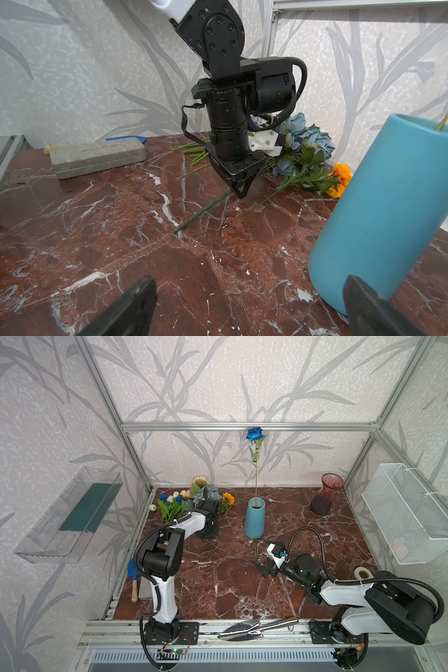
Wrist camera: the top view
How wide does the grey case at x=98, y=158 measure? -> 6.4 centimetres
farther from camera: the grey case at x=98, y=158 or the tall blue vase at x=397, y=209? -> the grey case
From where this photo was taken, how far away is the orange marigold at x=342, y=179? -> 44.6 centimetres
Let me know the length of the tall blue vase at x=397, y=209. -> 20.5 centimetres
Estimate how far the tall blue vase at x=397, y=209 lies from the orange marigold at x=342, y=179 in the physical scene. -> 28.9 centimetres
